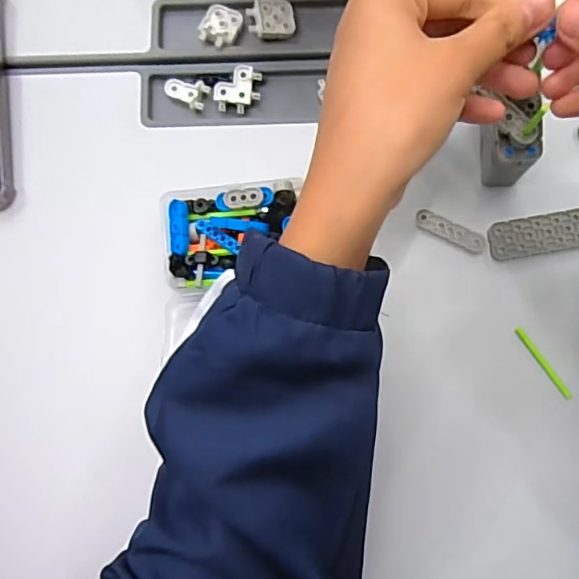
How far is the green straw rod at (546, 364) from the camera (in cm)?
34.4
